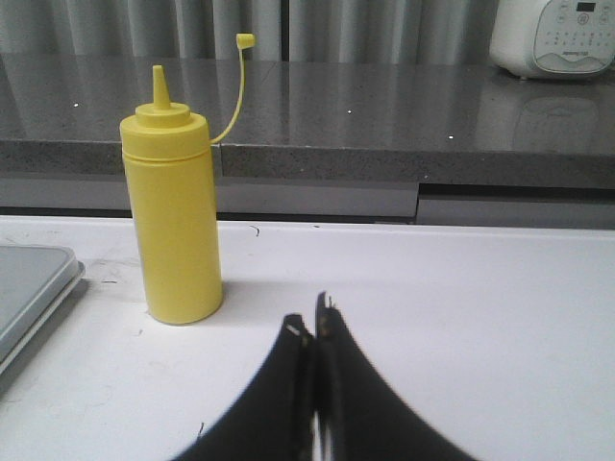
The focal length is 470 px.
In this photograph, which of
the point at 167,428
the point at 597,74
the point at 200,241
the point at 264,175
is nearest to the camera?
the point at 167,428

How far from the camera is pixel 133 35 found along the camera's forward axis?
1.054 m

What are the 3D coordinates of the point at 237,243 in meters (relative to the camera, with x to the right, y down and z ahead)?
(-0.072, 0.026, 0.512)

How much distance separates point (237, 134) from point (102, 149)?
14.8cm

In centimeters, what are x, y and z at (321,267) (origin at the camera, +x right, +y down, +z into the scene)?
(1.7, 4.8, 47.4)

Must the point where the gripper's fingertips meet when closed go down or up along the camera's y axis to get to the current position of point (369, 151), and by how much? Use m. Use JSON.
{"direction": "up", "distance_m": 0.106}

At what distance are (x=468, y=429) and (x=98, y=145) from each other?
44.8 cm

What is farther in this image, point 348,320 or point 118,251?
point 118,251

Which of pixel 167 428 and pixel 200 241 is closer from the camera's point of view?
pixel 167 428

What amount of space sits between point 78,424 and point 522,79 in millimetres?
902

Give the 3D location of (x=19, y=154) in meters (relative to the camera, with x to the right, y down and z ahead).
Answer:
(-0.316, -0.072, 0.529)

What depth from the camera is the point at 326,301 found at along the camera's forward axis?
1.390ft

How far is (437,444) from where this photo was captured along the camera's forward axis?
2.48 inches

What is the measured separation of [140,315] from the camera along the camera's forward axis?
0.401 meters

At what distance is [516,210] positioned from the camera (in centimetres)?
54.9

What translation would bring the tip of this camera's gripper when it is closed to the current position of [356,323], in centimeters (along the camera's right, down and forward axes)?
(4.0, 5.5, 28.0)

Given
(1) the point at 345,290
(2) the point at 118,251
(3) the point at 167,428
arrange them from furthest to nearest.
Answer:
(2) the point at 118,251 → (1) the point at 345,290 → (3) the point at 167,428

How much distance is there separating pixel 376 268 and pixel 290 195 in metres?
0.143

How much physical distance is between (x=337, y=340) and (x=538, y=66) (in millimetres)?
899

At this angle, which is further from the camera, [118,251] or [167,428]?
[118,251]

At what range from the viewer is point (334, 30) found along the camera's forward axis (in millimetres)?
1055

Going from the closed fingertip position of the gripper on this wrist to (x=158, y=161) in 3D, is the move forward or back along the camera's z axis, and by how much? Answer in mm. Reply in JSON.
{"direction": "forward", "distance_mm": 207}

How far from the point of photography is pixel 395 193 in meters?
0.546

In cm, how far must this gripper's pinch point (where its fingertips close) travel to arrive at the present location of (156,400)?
24.5

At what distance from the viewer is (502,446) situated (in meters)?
0.292

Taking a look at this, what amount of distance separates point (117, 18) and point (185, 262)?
922mm

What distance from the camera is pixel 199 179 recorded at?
0.343 meters
